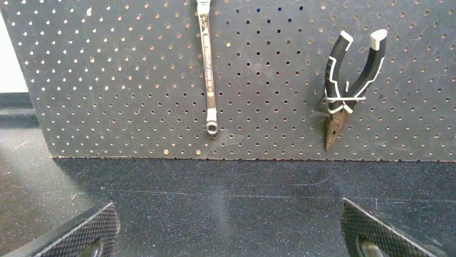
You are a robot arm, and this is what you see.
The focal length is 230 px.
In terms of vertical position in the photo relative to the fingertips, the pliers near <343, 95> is further up.
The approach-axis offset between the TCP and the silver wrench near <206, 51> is 24.0 cm.
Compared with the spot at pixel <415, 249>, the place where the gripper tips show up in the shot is higher.
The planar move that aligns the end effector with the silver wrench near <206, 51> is 3.7 cm left and 3.1 cm up.
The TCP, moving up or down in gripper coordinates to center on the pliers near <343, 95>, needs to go 2.4 cm down.
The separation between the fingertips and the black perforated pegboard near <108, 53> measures 31.1 cm.
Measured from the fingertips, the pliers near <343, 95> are 28.1 cm away.
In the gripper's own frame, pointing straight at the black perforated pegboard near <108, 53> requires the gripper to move up.
